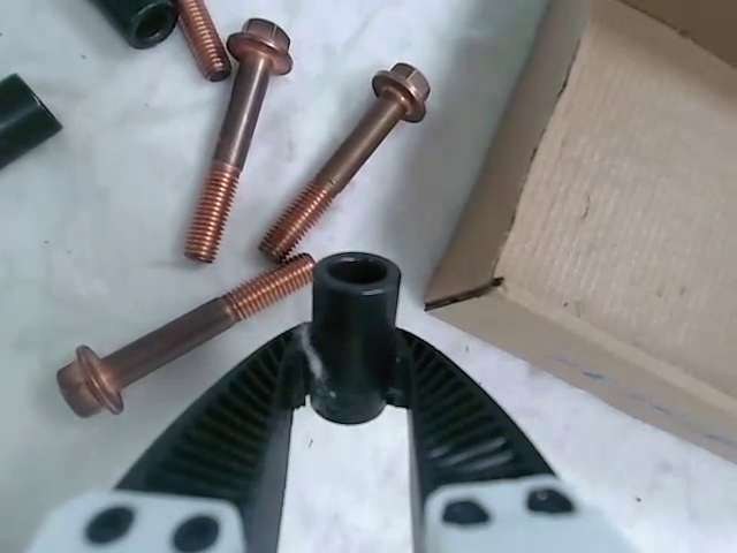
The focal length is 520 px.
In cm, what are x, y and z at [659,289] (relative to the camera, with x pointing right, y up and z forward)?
(11.3, -0.5, 21.1)

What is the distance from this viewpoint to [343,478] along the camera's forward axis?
0.577ft

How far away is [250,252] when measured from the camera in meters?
0.179

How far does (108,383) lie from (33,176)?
7.1 centimetres

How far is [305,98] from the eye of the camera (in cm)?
18.9

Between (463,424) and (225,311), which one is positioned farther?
(225,311)

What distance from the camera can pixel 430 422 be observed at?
0.102 m

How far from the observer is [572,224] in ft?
0.684

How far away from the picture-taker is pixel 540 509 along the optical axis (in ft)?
0.263

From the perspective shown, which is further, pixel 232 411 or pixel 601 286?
pixel 601 286

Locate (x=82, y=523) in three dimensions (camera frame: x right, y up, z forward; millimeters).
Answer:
(-43, -36, 76)

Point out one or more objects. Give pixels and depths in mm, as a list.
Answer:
- cardboard box (622, 173): 217 mm
- black sleeve (355, 328): 117 mm

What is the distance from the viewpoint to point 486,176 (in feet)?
0.640

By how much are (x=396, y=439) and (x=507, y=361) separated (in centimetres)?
5.4

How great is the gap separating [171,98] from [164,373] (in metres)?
0.093

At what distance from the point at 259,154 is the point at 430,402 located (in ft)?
0.377

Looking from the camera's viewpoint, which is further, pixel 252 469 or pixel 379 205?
pixel 379 205

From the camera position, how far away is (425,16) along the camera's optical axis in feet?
0.664
